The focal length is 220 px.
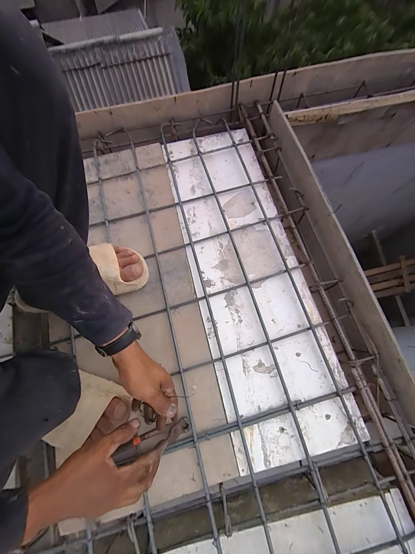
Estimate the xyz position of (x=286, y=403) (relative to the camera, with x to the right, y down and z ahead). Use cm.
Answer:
(16.8, 26.6, 46.8)

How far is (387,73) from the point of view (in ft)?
2.13

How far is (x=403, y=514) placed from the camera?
1.354 feet

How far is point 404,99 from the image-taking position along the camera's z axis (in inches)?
24.75

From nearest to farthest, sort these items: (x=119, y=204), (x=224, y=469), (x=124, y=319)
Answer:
(x=124, y=319) → (x=224, y=469) → (x=119, y=204)

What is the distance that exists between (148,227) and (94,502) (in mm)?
525

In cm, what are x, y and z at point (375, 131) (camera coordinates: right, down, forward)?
(60.4, -52.1, 76.5)

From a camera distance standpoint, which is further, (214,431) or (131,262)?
(131,262)

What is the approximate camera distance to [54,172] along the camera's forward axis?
0.31 m

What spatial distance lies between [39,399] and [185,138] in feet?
2.31

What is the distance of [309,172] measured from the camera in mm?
544

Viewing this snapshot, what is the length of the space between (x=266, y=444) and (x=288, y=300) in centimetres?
30.2

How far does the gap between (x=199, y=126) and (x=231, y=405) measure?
76.8cm

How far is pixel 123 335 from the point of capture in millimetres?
353

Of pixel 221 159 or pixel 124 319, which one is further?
pixel 221 159

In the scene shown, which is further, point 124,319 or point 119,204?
point 119,204

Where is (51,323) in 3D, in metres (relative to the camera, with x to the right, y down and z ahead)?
(-0.377, 0.113, 0.568)

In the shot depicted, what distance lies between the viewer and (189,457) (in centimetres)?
46.6

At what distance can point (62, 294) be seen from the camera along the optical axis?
302mm

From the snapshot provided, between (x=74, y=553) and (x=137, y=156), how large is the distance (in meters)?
0.97

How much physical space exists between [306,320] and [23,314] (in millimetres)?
685

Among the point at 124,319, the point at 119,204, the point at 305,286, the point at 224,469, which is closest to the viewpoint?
the point at 124,319

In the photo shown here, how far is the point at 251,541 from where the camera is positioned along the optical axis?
426mm
